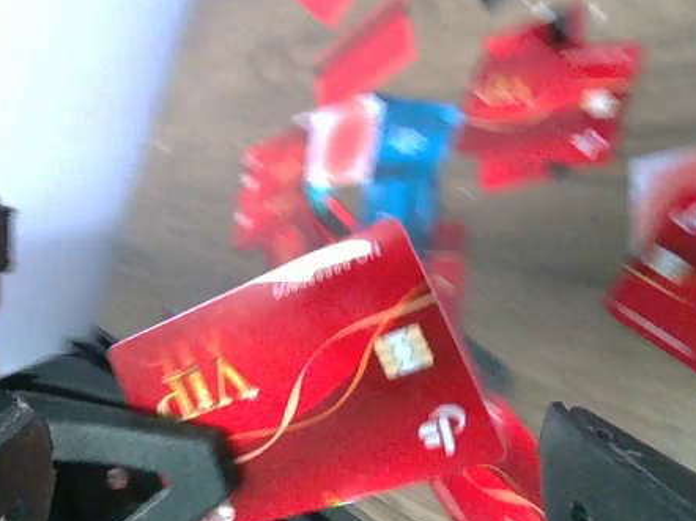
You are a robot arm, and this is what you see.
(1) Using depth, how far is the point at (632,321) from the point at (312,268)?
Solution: 15.1 centimeters
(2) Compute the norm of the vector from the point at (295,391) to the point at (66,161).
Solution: 65.1 centimeters
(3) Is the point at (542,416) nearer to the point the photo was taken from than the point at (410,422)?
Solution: No
